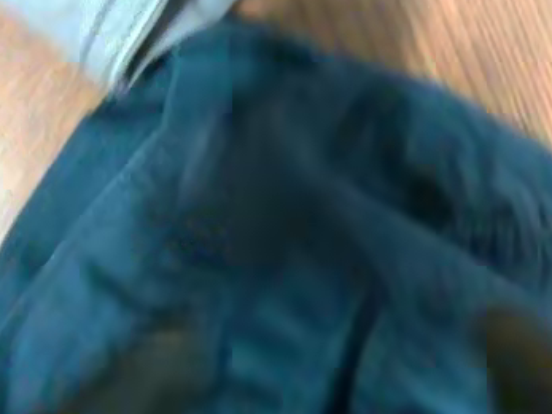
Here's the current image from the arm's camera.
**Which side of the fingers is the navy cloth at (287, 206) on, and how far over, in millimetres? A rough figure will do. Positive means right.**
-17

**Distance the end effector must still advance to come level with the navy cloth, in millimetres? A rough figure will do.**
78

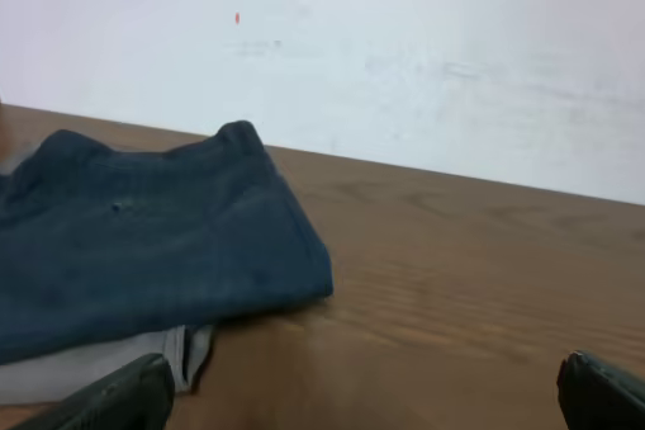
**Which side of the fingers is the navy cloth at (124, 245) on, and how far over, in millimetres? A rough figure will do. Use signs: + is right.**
-165

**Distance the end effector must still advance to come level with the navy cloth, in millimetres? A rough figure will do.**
174

